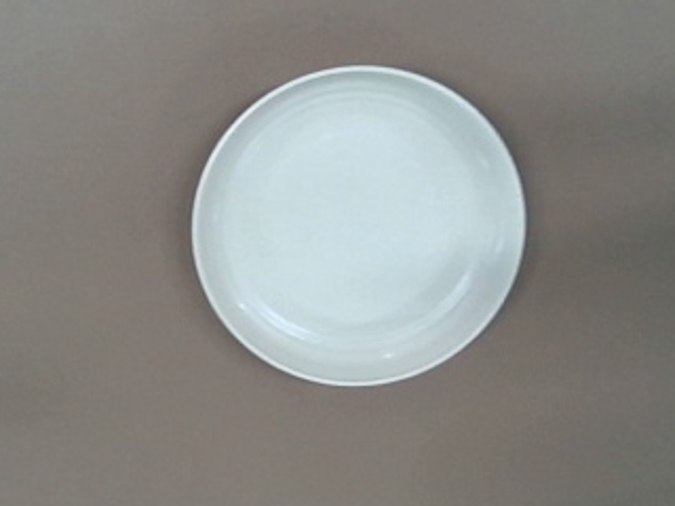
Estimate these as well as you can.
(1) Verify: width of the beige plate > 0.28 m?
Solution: Nope.
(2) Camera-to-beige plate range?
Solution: 0.506 m.
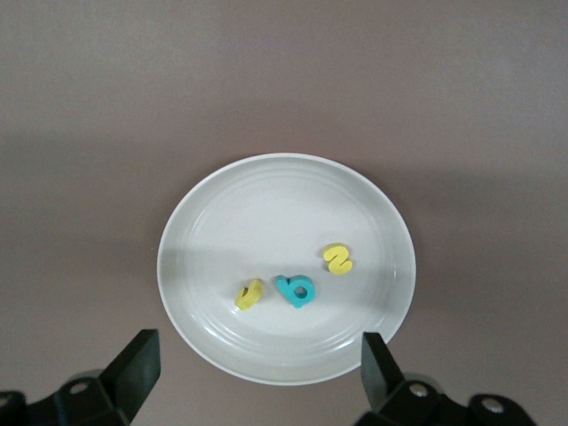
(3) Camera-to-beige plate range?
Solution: 0.267 m.
